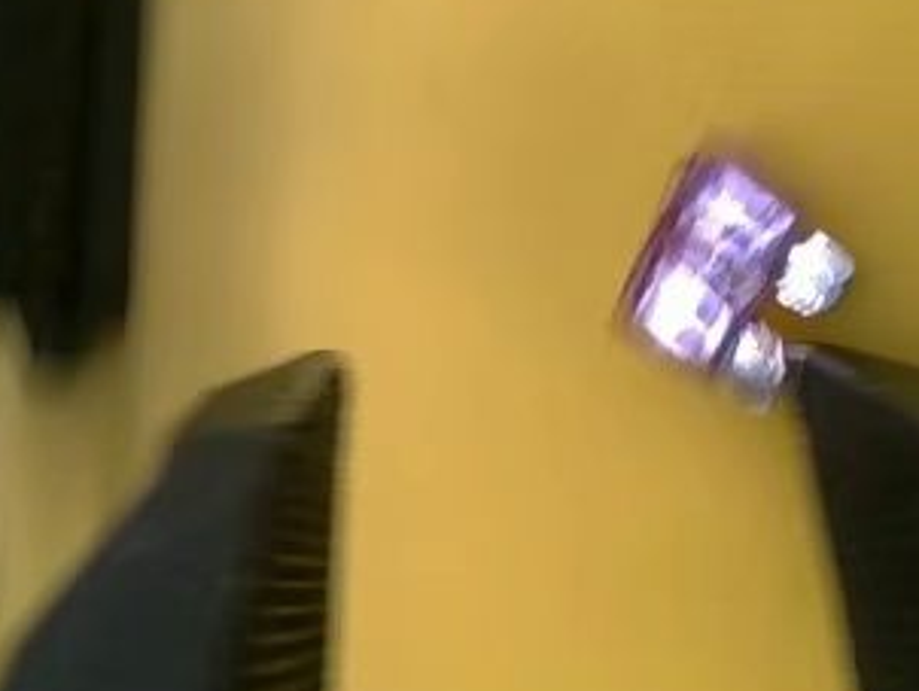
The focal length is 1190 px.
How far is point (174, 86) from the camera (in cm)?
20.6
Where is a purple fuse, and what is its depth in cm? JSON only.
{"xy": [731, 245], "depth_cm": 10.5}
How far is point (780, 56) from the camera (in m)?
0.103
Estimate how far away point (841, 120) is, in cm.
9.8
